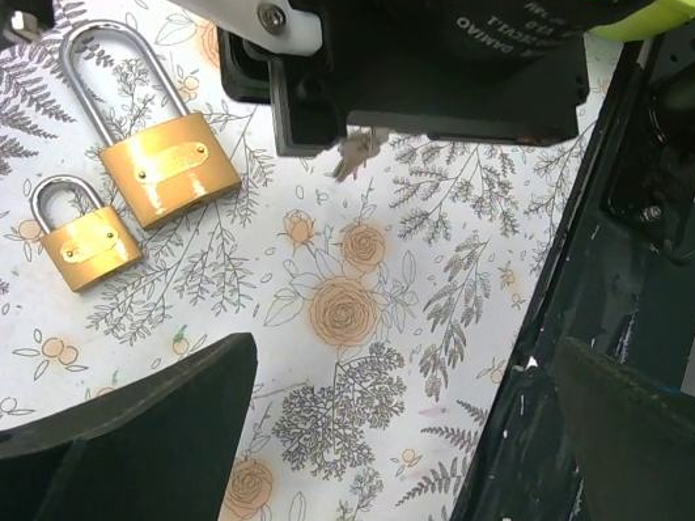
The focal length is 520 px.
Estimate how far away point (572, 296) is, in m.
0.348
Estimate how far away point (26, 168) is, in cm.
25.9
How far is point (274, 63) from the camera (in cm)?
10.5
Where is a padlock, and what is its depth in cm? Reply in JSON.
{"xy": [170, 169], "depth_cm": 26.5}
